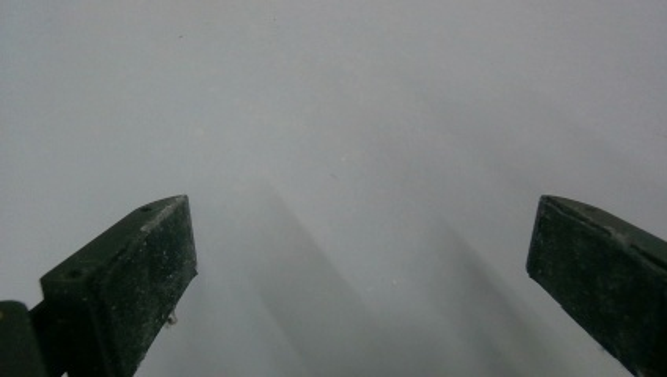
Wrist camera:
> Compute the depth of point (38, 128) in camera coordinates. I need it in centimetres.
around 14.8 centimeters
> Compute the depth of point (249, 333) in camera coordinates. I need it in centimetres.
around 10.9 centimeters
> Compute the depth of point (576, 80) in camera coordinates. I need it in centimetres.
around 14.3 centimeters
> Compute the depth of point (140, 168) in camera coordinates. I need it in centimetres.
around 13.7 centimeters
